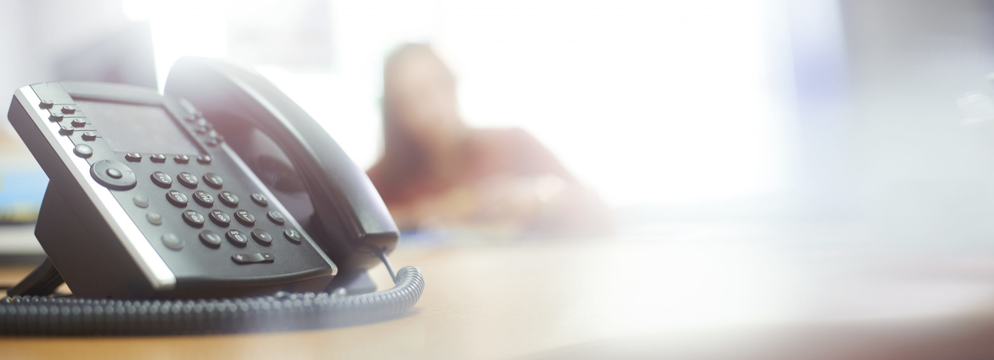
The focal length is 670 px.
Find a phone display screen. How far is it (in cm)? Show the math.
Location: (137, 127)
Edge pixels: (77, 106), (199, 150)
Apparent size = √((199 - 77)² + (150 - 106)²) = 130 px
Real size ≈ 9.2 cm
Depth = focal length · real size / apparent size = 670 · 9.2 / 130 = 47.4 cm
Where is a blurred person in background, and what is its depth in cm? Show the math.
Location: (467, 163)
Edge pixels: (384, 108), (600, 233)
Apparent size = √((600 - 384)² + (233 - 108)²) = 250 px
Real size ≈ 81.4 cm
Depth = focal length · real size / apparent size = 670 · 81.4 / 250 = 218.2 cm
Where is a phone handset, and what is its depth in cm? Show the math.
Location: (302, 148)
Edge pixels: (187, 57), (391, 250)
Apparent size = √((391 - 187)² + (250 - 57)²) = 281 px
Real size ≈ 22.5 cm
Depth = focal length · real size / apparent size = 670 · 22.5 / 281 = 53.6 cm
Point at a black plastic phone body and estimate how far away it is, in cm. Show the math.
Location: (151, 210)
Edge pixels: (8, 117), (324, 288)
Apparent size = √((324 - 8)² + (288 - 117)²) = 359 px
Real size ≈ 22.2 cm
Depth = focal length · real size / apparent size = 670 · 22.2 / 359 = 41.4 cm
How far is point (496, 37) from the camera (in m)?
2.21
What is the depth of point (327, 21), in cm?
237.7
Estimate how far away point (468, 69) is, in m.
2.19
